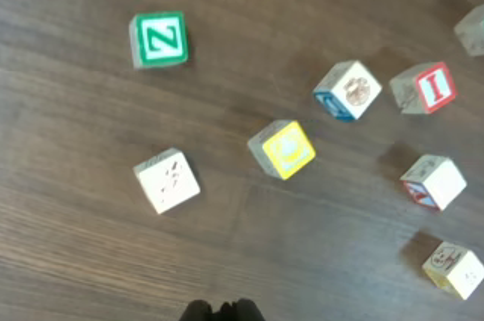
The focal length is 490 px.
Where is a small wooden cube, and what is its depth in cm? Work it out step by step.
Position in the image: (348, 90)
Edges: (327, 110), (368, 69)
Apparent span = √((368 − 327)² + (110 − 69)²) = 58 px
Real span ≈ 4.0 cm
Depth = focal length × real span / apparent span = 490 × 4.0 / 58 = 33.8 cm
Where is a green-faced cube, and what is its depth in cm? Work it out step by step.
Position in the image: (158, 31)
Edges: (130, 42), (185, 37)
Apparent span = √((185 − 130)² + (42 − 37)²) = 55 px
Real span ≈ 3.3 cm
Depth = focal length × real span / apparent span = 490 × 3.3 / 55 = 29.4 cm
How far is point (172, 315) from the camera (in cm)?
34.6
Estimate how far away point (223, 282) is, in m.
0.355
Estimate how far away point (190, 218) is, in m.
0.344
